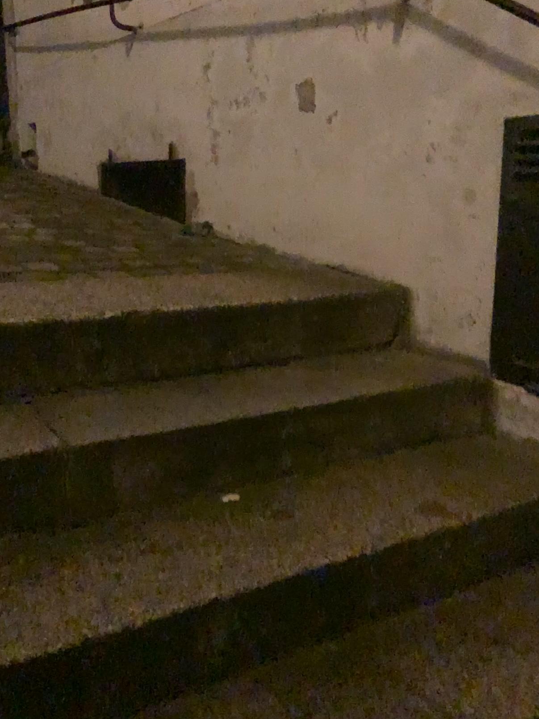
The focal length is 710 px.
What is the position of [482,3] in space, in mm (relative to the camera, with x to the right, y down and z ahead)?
(495, -825, 1651)

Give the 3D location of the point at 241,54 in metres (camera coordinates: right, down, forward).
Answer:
(-0.10, -1.05, 2.45)

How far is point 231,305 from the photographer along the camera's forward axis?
1.70 meters

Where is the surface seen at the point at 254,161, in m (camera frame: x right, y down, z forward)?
(-0.05, -0.68, 2.45)

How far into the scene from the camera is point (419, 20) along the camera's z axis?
1804 mm

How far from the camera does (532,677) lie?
1.18 m

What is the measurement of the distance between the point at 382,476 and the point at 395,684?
0.49 meters

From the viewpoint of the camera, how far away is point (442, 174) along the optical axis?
1805 mm

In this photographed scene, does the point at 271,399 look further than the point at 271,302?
No

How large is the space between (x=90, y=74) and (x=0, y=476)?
2767 millimetres

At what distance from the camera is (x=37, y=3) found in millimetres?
3952

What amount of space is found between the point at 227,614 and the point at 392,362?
0.90 meters

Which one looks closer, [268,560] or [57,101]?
[268,560]

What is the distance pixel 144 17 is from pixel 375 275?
5.61ft

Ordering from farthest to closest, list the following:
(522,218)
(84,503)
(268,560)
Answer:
(522,218), (84,503), (268,560)

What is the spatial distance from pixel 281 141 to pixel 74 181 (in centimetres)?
180

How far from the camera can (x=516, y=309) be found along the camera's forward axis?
168 centimetres

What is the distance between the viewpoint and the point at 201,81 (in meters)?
2.67

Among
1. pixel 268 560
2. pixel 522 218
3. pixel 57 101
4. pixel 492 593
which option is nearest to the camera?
pixel 268 560

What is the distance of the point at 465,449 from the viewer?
1708 millimetres

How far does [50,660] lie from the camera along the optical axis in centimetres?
97

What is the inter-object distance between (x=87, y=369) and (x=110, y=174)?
2.05m

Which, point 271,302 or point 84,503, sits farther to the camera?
point 271,302
